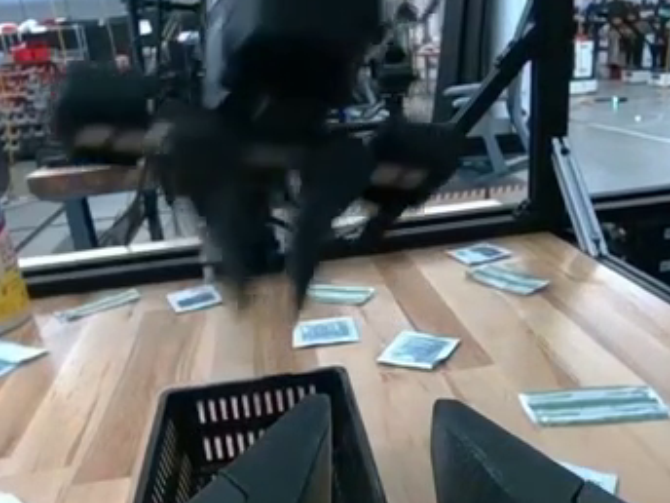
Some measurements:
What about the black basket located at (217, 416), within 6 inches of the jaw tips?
No.
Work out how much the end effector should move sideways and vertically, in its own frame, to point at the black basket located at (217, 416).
Left 3.3 inches and down 5.0 inches.
